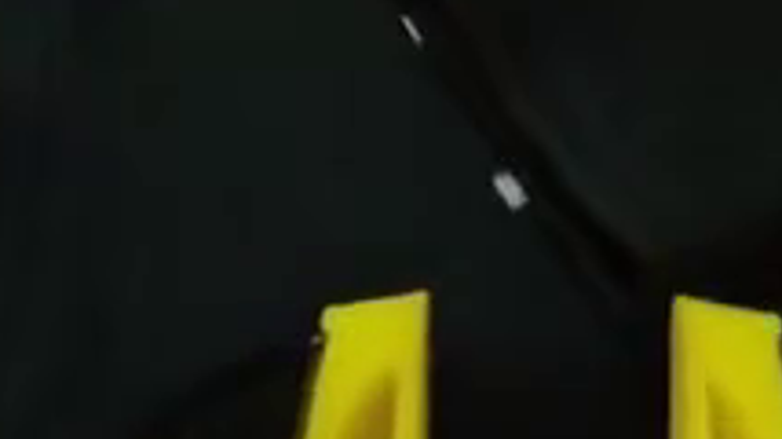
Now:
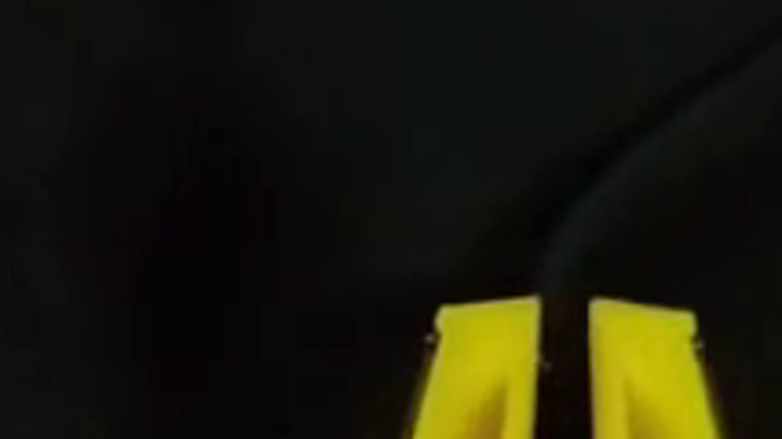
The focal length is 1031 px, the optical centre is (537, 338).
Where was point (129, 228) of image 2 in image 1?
out of view
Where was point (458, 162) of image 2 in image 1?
out of view
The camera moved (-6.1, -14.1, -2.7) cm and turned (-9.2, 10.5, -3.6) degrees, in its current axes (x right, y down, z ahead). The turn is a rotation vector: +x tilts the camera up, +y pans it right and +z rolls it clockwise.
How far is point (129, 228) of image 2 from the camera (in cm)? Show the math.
Same point in image 1: out of view, so can't triangulate
Estimated depth ≈ 22.2 cm
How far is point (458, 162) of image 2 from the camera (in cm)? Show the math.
Same point in image 1: out of view, so can't triangulate
Estimated depth ≈ 25.0 cm
